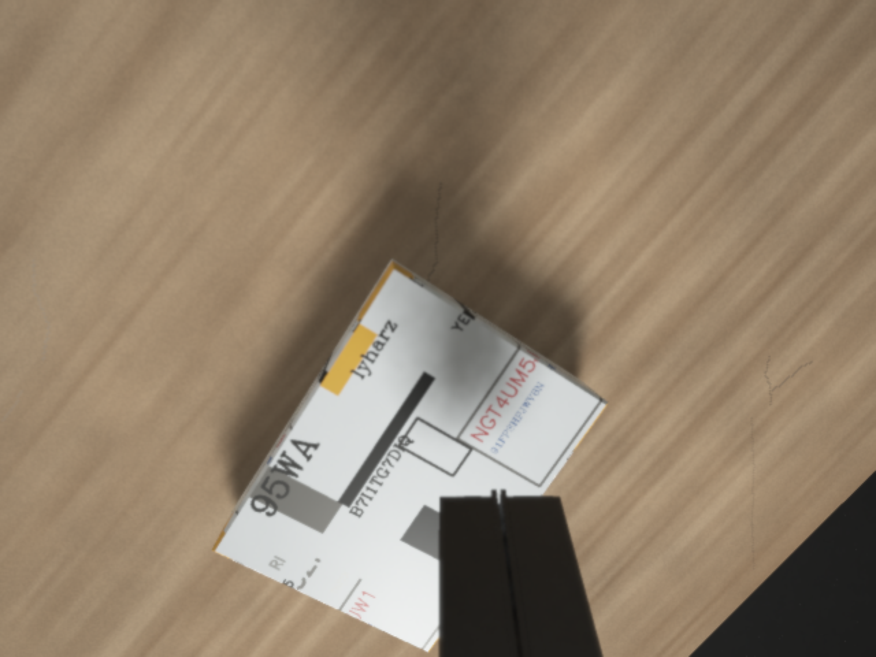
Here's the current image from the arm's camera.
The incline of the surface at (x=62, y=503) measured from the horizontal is 0 degrees.
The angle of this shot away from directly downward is 13 degrees.
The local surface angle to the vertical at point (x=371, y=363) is 90 degrees.
